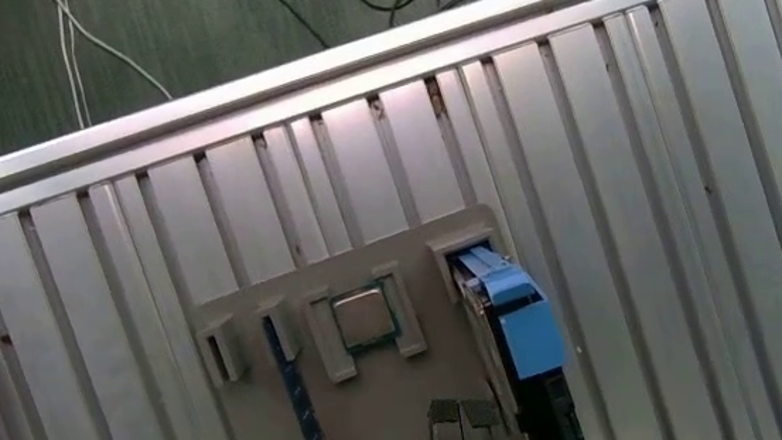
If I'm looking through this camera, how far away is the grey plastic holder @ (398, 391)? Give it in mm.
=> Its depth is about 368 mm.
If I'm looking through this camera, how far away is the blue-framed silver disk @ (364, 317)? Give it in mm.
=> Its depth is about 353 mm.
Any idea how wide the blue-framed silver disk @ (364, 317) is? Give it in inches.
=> My estimate is 1.4 in.
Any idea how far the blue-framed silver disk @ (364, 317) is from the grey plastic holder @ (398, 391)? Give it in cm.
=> About 5.7 cm, straight-line.
